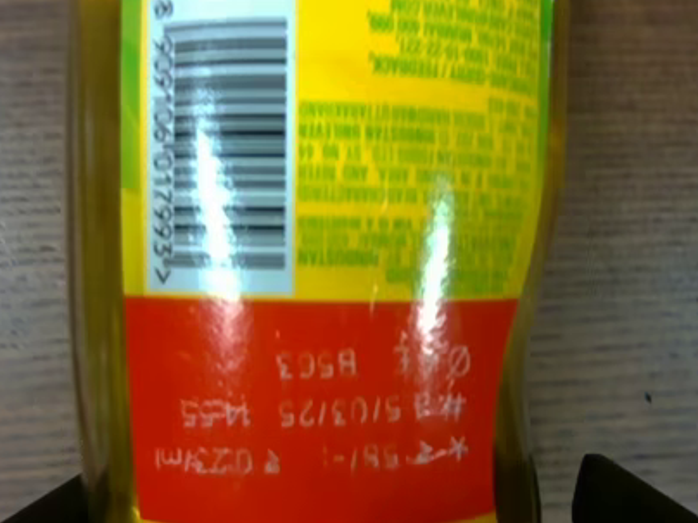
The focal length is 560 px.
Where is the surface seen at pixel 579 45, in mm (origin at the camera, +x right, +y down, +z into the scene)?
(44, -41, 106)

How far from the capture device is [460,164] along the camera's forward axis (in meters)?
0.058

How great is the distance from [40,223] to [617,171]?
0.108 m

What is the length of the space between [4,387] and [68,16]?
0.223ft

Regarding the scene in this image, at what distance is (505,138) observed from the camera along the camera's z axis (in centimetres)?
6.0

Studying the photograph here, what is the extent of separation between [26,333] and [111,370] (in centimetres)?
5.3

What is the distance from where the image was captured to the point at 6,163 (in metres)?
0.101

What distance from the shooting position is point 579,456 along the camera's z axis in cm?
10.7

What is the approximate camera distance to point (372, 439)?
0.183 ft

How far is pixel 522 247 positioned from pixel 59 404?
0.287ft

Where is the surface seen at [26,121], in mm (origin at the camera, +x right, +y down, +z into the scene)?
(-58, -25, 101)

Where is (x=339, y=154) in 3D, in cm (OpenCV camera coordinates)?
(-0.1, -1.0, 5.5)

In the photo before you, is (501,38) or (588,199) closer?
(501,38)

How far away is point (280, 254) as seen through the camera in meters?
0.055

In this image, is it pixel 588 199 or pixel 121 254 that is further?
pixel 588 199

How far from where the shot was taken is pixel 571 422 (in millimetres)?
107

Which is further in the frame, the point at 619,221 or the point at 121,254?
the point at 619,221

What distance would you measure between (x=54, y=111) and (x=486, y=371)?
0.291 ft

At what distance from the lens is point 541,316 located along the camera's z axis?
0.107m

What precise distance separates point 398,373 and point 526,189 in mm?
25

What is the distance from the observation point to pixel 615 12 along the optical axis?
106 millimetres
